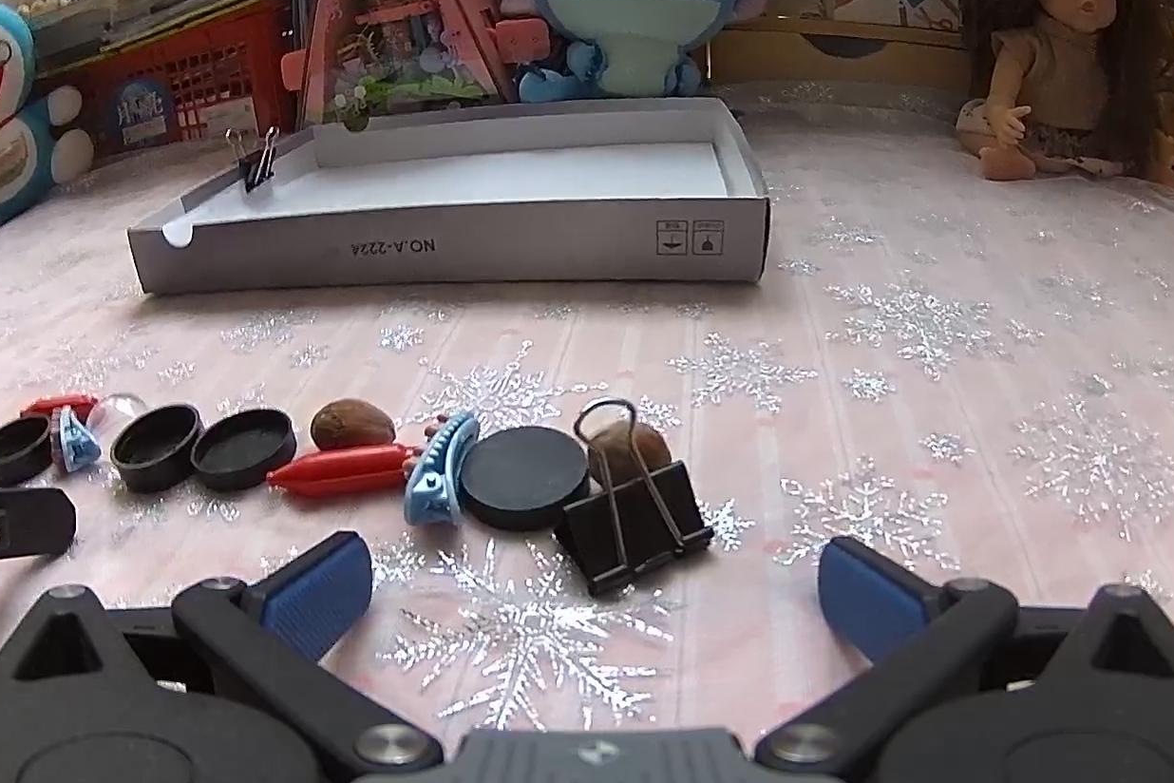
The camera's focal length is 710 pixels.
From the camera's view, which side of the red crayon at (340, 471) should you push, right or left, to slide it away from the doll at (1062, 51)?
A: right
B: left
-> A
Looking at a transparency of this image from the side where it reads correctly, is the doll at (1062, 51) to the left or right?
A: right
B: left
-> A
Which side of the image, right or left, is nearer to the red crayon at (340, 471)?
A: right
B: left
-> B
To drag a selection box from the center of the black binder clip at (634, 522) to the center of the doll at (1062, 51) in top-origin pixel coordinates, would the y displacement be positive or negative?
A: negative
B: positive
-> A
If the aim is to nudge the black binder clip at (634, 522) so it ends up further from the blue hair clip at (437, 474), should the gripper contact the black binder clip at (634, 522) on its left or right side from the camera's perspective?
A: right
B: left
-> B
Which is nearer the left edge of the frame, the blue hair clip at (437, 474) or the brown nut at (632, 443)?
A: the blue hair clip
B: the brown nut
-> A
